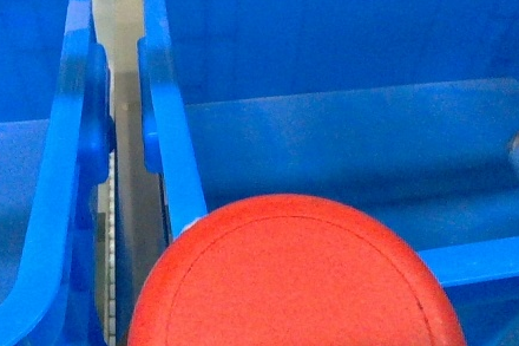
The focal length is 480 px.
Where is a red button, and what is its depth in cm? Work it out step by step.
Position in the image: (300, 313)
Edges: (137, 304), (451, 304)
Size in pixels = 451 - 137 = 314 px
Physical size ≈ 4.8 cm
Distance = focal length · physical size / size in pixels = 480 · 4.8 / 314 = 7.3 cm
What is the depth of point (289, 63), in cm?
47.6
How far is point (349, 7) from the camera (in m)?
0.45
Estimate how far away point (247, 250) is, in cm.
7.3
